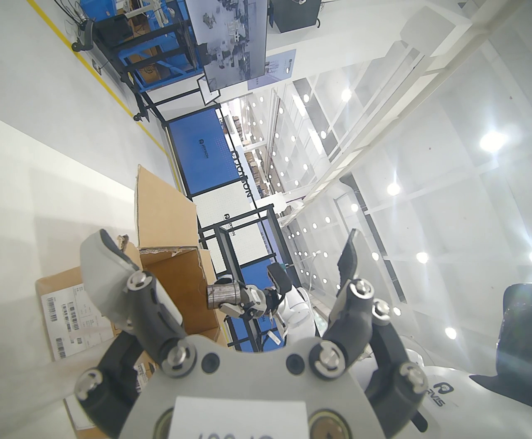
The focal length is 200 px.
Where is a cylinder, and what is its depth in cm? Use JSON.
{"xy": [218, 293], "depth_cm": 41.6}
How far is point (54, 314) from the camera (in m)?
0.250
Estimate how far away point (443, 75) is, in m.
3.570
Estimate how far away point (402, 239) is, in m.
4.458
